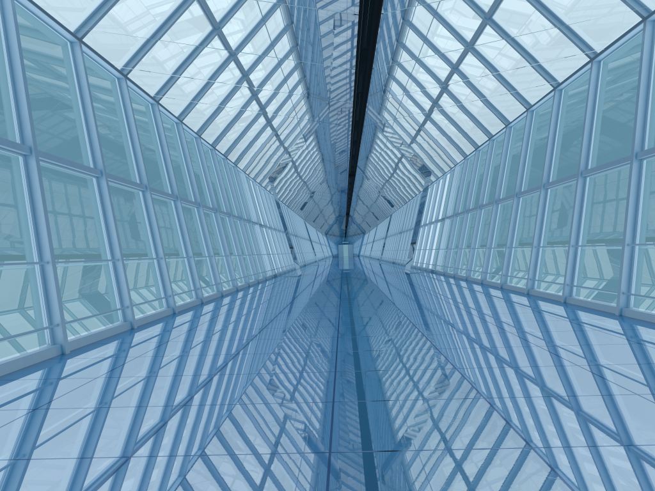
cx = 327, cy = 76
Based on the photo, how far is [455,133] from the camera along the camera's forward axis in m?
15.6

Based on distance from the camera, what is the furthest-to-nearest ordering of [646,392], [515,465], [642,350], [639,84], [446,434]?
[639,84] → [642,350] → [646,392] → [446,434] → [515,465]

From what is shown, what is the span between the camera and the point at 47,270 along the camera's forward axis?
6077 mm

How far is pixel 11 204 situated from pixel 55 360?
33.9 meters

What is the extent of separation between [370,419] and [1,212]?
3798cm

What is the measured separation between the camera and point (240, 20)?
704 centimetres

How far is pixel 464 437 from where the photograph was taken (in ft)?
9.44

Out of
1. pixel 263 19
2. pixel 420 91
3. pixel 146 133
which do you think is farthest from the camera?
pixel 146 133

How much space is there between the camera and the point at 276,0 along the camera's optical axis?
20.5ft

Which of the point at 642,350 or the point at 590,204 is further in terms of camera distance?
the point at 590,204

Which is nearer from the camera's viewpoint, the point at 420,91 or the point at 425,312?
the point at 425,312

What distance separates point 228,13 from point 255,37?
77cm

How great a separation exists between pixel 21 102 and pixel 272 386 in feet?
15.4

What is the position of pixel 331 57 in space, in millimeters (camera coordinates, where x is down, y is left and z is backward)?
(-282, -51, -7792)

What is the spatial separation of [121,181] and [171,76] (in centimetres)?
220

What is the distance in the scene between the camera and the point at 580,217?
9.91m

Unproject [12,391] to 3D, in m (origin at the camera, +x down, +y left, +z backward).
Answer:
(2.44, 2.44, -4.19)

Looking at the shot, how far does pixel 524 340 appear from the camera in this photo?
5.79 metres

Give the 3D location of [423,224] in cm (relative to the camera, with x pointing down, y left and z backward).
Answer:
(650, -422, -2390)

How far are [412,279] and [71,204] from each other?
2186cm

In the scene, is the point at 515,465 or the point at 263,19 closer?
the point at 515,465

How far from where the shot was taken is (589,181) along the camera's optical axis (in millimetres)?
30240

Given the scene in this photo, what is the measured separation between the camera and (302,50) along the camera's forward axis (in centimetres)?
771
